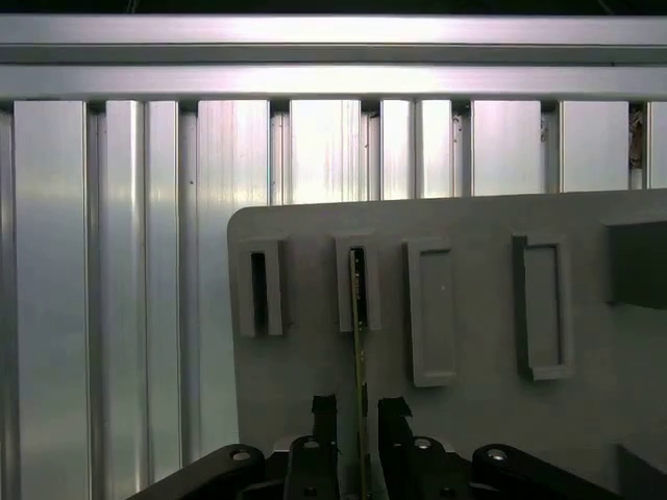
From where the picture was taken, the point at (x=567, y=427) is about one hundred seventy-four millimetres away.
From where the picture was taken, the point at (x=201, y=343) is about one hundred eighty millimetres away.
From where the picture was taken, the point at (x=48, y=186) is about one hundred seventy-nine millimetres away.
